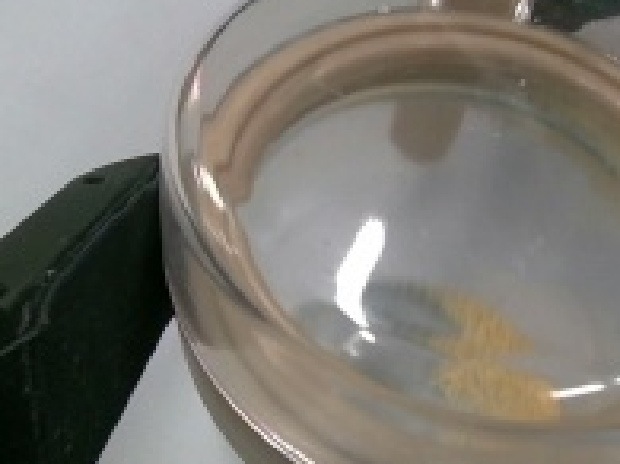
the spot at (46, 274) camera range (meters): 0.074
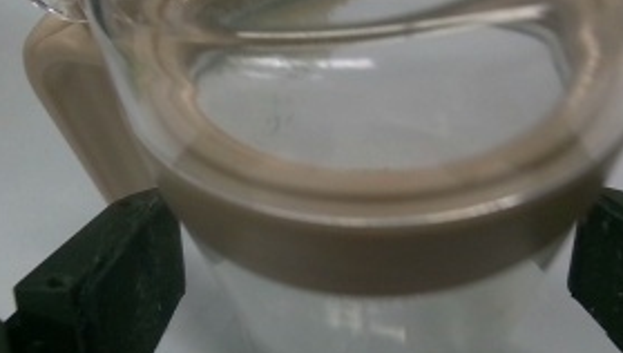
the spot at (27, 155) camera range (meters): 0.200
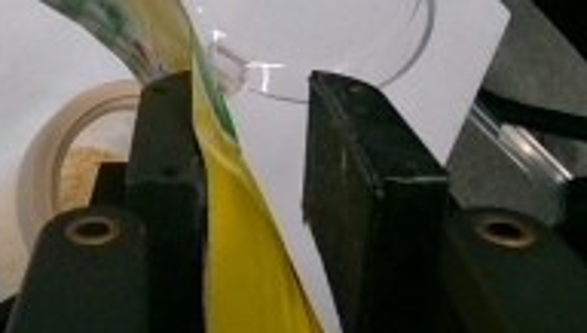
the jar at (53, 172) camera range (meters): 0.196
